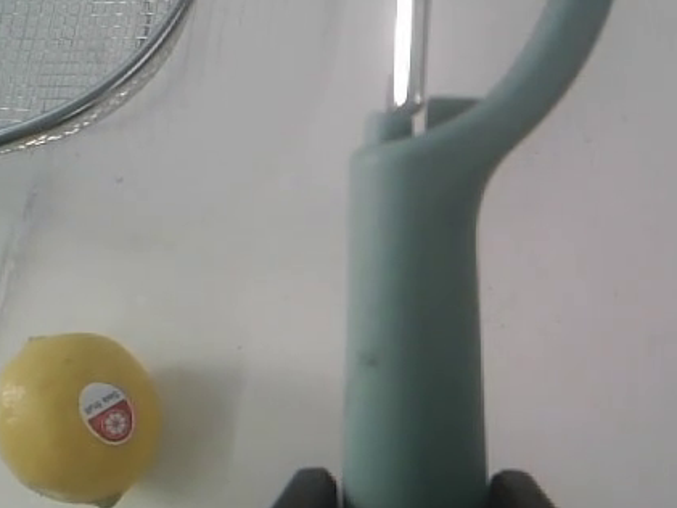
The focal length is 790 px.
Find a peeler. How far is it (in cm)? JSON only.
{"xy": [415, 359], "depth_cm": 10.4}
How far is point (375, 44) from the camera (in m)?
0.368
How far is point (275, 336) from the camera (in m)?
0.336
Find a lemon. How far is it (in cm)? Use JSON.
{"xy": [74, 417], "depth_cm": 27.7}
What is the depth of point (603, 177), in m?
0.345
